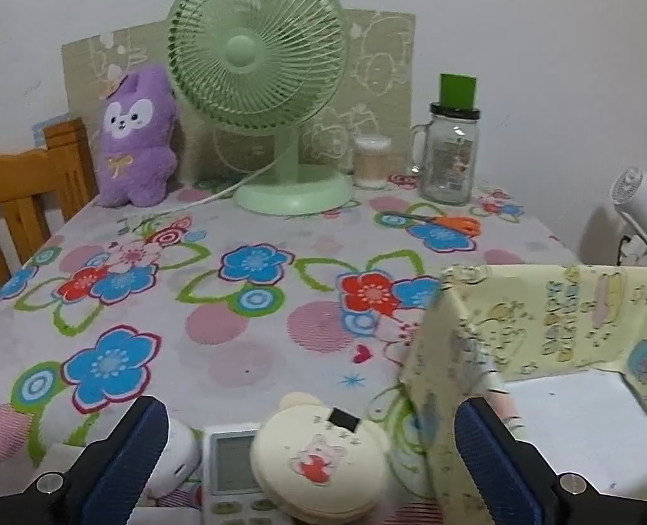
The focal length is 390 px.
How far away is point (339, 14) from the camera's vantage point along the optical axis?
13.70 inches

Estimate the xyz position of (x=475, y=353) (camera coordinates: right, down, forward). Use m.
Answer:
(0.061, 0.035, 0.144)

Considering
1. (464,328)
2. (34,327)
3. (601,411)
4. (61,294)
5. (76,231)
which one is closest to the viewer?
(464,328)

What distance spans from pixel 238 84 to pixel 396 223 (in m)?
0.248

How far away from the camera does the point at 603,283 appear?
199 millimetres

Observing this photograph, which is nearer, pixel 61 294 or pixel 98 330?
pixel 98 330

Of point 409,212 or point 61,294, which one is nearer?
point 61,294

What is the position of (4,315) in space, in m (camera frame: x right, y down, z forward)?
(-0.334, 0.048, 0.308)

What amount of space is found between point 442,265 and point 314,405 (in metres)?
0.232

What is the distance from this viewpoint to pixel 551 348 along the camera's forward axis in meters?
0.214

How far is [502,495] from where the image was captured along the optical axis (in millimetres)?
74

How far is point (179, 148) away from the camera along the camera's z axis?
0.609 meters

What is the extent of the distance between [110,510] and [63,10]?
74.8cm

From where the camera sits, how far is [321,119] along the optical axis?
608mm

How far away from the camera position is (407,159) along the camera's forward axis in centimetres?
64.6

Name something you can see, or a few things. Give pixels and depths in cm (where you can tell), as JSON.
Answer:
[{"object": "remote", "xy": [244, 520], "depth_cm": 15.0}, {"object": "yellow patterned box", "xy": [596, 360], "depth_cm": 22.6}, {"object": "cream round compact", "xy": [320, 462], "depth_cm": 17.8}, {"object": "swab pot", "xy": [370, 161], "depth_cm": 56.9}, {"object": "glass jar", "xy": [450, 152]}, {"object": "green fan", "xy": [260, 70], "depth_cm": 37.2}]

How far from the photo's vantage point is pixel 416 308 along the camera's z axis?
32.7 cm

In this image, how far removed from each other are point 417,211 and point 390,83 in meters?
0.233
